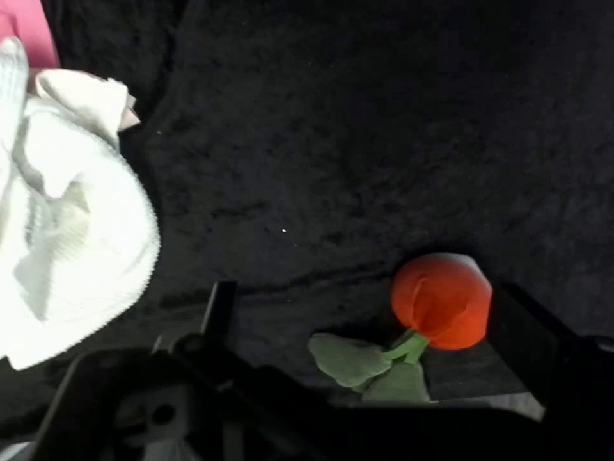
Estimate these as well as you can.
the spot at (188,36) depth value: 34.6 centimeters.
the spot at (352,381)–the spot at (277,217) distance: 17.6 centimeters.
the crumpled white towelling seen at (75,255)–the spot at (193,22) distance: 20.3 centimeters.
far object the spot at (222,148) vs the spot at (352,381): The spot at (352,381).
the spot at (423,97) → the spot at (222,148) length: 16.2 centimeters.
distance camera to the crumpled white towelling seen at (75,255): 36.6 centimeters.
